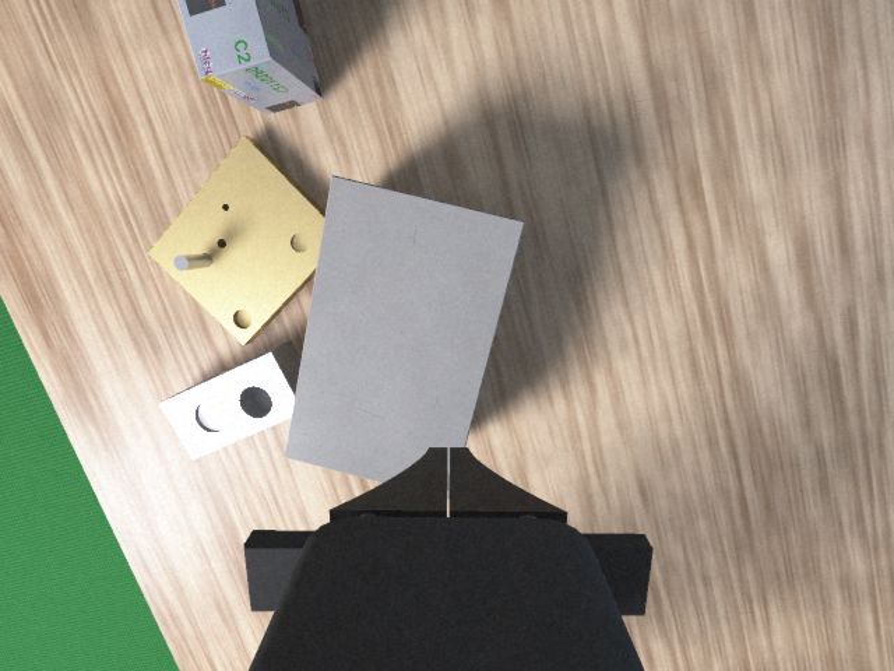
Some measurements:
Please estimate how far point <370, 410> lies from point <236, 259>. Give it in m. 0.163
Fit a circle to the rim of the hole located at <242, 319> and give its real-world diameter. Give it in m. 0.015
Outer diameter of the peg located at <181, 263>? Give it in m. 0.011
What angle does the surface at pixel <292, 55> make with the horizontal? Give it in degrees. 90
